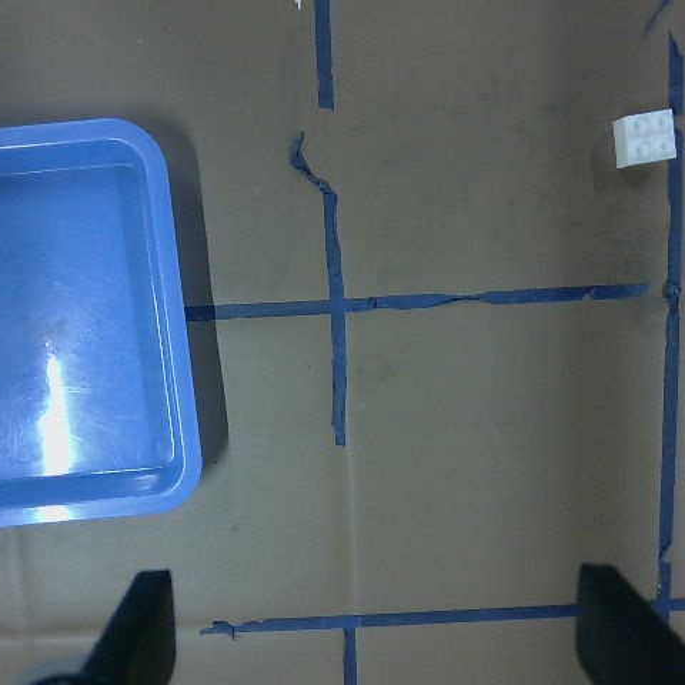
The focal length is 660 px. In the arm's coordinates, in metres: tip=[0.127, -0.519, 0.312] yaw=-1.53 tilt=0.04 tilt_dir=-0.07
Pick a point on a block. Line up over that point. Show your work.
Block: at (644, 136)
Going straight down, the gripper lands at: (339, 389)
Gap right in the picture ≈ 0.203 m
Gap up in the picture ≈ 0.167 m
Picture right, in the arm's axes = (cos(yaw), sin(yaw)) = (cos(-1.53), sin(-1.53)) = (0.041, -0.999)
Picture up, in the arm's axes = (-sin(yaw), cos(yaw)) = (0.999, 0.041)
Move = gap right × picture right + gap up × picture up = 0.203 × (0.041, -0.999) + 0.167 × (0.999, 0.041) = (0.175, -0.196) m
Target = tip + move = (0.127, -0.519) + (0.175, -0.196) = (0.302, -0.715) m
Distance to move = √(0.175² + (-0.196)²) = 0.263 m
Lined up to begin with (within 0.02 m)? 0.263 ≥ 0.02, so no
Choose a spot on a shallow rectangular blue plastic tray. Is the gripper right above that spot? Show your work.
Shallow rectangular blue plastic tray: at (29, 398)
Going straight down, the gripper lands at: (339, 389)
Gap right in the picture ≈ -0.223 m
Gap up in the picture ≈ -0.002 m
Picture right, in the arm's axes = (cos(yaw), sin(yaw)) = (cos(-1.53), sin(-1.53)) = (0.041, -0.999)
Picture up, in the arm's axes = (-sin(yaw), cos(yaw)) = (0.999, 0.041)
Move = gap right × picture right + gap up × picture up = -0.223 × (0.041, -0.999) + (-0.002) × (0.999, 0.041) = (-0.011, 0.223) m
Target = tip + move = (0.127, -0.519) + (-0.011, 0.223) = (0.116, -0.296) m
Distance to move = √((-0.011)² + 0.223²) = 0.223 m
Lined up (within 0.02 m)? 0.223 ≥ 0.02, so no
